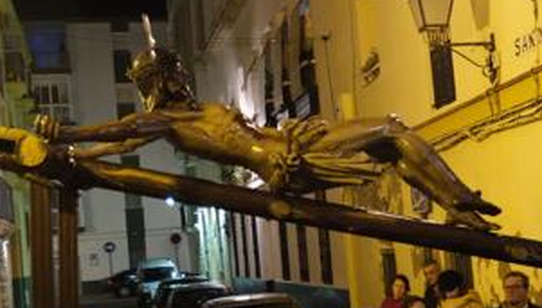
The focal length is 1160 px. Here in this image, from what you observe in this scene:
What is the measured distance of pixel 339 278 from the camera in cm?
2163

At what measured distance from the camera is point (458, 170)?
49.7ft

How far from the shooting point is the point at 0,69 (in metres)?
41.2

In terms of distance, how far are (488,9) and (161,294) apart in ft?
47.8

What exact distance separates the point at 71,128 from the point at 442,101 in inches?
409

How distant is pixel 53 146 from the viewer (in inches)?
223

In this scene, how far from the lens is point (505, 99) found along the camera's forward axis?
42.9 ft

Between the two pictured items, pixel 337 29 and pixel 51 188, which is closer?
pixel 51 188

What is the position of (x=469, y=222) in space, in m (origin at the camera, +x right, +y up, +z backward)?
(1.00, -0.35, -5.87)

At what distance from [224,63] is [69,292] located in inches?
1268

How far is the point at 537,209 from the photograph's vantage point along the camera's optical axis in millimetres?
12562

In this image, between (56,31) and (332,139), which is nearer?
(332,139)

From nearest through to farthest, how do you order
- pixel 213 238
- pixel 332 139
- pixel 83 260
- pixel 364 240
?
pixel 332 139 → pixel 364 240 → pixel 213 238 → pixel 83 260

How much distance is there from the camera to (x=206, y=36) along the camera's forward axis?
41395 millimetres

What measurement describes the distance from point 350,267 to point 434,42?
23.4 feet

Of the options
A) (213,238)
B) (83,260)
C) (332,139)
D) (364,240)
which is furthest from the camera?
(83,260)

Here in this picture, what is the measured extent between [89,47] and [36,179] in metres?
56.3

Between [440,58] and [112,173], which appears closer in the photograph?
[112,173]

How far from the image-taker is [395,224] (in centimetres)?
587

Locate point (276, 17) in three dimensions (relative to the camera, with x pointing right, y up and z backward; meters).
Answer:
(0.13, 3.21, -27.53)

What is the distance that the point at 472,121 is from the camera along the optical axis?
14208 mm

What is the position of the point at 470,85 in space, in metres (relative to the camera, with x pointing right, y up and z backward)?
(2.45, 0.84, -14.25)

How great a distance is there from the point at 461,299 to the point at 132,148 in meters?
5.31
